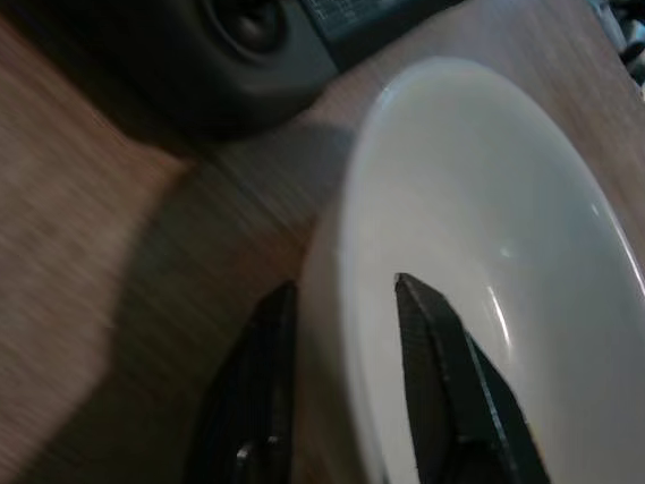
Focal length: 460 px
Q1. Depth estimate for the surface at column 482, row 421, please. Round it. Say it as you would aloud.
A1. three inches

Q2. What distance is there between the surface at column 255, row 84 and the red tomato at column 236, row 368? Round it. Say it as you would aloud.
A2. not visible

